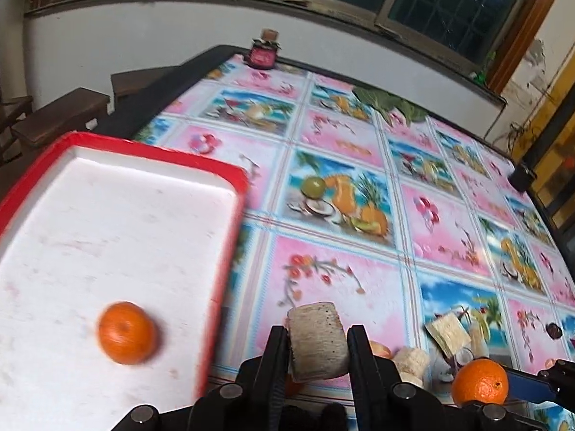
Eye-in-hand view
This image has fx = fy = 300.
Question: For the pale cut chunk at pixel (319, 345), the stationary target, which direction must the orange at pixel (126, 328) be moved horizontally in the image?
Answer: right

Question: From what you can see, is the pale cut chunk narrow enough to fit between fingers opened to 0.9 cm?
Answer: no

